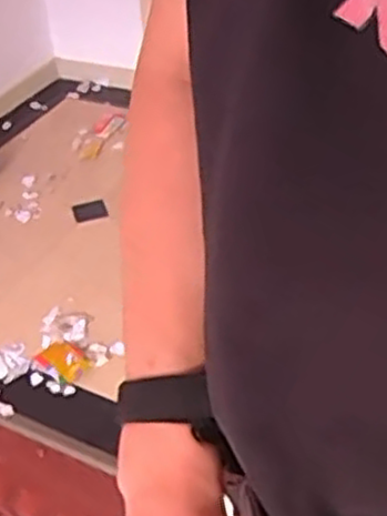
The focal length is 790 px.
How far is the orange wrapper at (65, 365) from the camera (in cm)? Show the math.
Edges: (42, 349), (82, 376)
Actual size ≈ 11.4 cm
Apparent size = √((82 − 42)² + (376 − 349)²) = 48 px
Distance from the camera = focal length × actual size / apparent size = 790 × 11.4 / 48 = 187.6 cm
